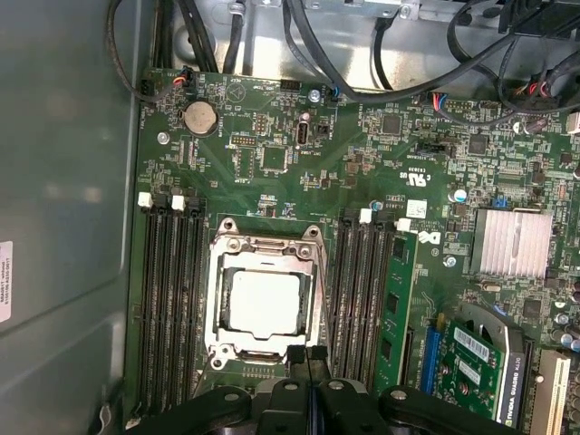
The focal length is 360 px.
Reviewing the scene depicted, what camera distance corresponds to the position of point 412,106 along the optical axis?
0.764ft

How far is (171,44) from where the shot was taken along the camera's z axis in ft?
0.79

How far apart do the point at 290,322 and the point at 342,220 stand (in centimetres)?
7.3

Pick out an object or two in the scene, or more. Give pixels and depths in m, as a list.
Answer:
- cpu cover [265, 250]: 0.231 m
- grey case wall [63, 227]: 0.165 m
- graphics card [480, 363]: 0.186 m
- silver heatsink [510, 239]: 0.228 m

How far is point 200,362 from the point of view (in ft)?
0.79

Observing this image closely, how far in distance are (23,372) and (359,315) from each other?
0.594 ft

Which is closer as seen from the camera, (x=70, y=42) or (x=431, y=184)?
(x=70, y=42)

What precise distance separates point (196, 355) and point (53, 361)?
0.300ft

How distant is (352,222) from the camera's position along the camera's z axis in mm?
226

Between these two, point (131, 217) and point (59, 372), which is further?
point (131, 217)

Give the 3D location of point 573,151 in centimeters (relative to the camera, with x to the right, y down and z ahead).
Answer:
(18.9, -4.6, 23.6)

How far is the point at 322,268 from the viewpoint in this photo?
23.3cm

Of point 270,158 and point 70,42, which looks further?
point 270,158

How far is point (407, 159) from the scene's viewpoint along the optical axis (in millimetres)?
235

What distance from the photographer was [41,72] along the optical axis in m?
0.14

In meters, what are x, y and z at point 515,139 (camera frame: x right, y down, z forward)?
(0.150, -0.054, 0.235)

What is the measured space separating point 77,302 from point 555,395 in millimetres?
297

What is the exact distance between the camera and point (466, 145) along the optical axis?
9.24 inches
